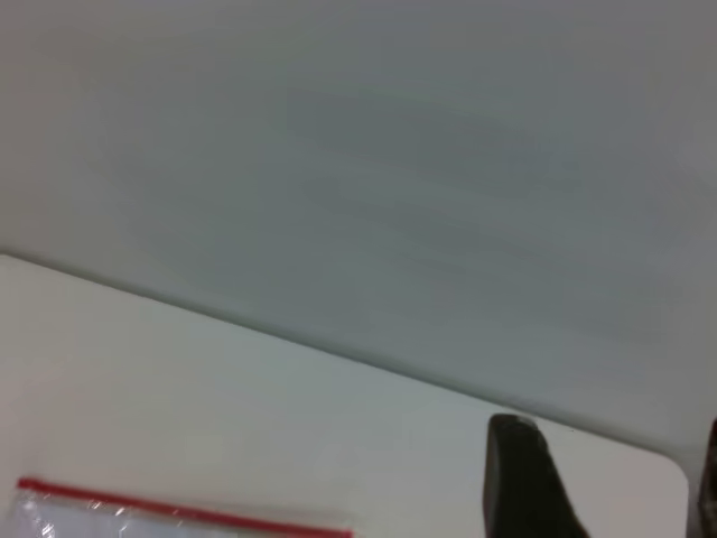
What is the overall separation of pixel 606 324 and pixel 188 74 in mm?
408

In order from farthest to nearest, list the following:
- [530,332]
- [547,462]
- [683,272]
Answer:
[530,332] → [683,272] → [547,462]

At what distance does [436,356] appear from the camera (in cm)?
72.2

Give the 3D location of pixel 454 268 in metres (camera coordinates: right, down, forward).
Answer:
(0.091, -0.006, 0.607)

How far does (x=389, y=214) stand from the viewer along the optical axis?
57.9 centimetres

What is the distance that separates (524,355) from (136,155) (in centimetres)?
41.5

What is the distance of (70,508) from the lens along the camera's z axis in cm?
65.1

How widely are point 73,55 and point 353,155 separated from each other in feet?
0.788

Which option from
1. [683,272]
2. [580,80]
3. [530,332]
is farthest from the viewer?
[530,332]

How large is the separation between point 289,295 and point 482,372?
219 mm

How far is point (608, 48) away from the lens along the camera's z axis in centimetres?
41.3

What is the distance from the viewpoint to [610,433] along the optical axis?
73.1 centimetres

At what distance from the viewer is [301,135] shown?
0.540 m

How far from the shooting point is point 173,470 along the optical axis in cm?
67.1

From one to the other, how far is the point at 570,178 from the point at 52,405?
54.6 cm

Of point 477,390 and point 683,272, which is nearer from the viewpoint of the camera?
point 683,272

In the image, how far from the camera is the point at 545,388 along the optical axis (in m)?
0.705

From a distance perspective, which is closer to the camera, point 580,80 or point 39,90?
point 580,80

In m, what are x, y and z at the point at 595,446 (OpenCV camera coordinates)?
(0.247, 0.175, 0.698)

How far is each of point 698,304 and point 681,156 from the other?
15.3cm

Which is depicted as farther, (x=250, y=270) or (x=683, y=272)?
(x=250, y=270)

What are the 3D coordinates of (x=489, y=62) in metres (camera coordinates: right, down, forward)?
(0.088, -0.137, 0.442)

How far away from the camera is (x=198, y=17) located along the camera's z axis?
1.601ft
